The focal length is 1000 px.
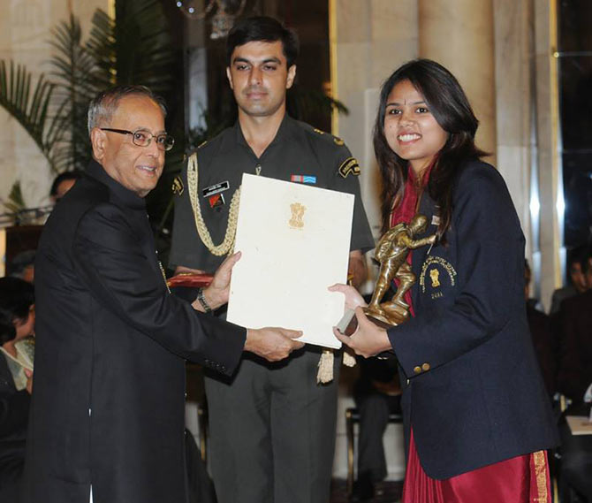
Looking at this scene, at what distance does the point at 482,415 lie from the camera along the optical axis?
305 centimetres

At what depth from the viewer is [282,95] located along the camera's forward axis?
4.28 m

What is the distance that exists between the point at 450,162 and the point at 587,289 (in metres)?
4.10

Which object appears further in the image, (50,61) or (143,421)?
(50,61)

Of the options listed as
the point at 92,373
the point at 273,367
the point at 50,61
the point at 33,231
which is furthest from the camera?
the point at 50,61

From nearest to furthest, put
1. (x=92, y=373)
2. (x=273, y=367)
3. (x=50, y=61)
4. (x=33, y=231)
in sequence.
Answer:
1. (x=92, y=373)
2. (x=273, y=367)
3. (x=33, y=231)
4. (x=50, y=61)

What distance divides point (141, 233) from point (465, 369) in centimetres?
117

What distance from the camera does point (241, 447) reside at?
13.6 ft

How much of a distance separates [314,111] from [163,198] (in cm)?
136

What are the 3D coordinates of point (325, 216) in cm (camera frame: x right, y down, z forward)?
(11, -13, 369)

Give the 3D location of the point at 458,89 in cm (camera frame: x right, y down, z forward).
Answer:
(53, -52, 323)

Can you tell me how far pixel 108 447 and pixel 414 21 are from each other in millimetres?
5631

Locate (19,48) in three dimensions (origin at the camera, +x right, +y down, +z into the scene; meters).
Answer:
(-2.26, -1.66, 8.17)

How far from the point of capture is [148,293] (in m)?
3.29

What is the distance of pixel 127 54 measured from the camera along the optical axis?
7.07m

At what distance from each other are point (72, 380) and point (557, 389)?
12.7 ft

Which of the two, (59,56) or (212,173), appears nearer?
(212,173)

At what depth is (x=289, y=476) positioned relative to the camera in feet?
13.8

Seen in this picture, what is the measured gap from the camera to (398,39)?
8.00m

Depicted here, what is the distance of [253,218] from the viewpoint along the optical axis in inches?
145

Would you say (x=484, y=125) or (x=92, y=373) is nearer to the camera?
(x=92, y=373)

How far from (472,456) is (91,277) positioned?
4.34 ft

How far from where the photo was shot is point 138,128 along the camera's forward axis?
344 cm
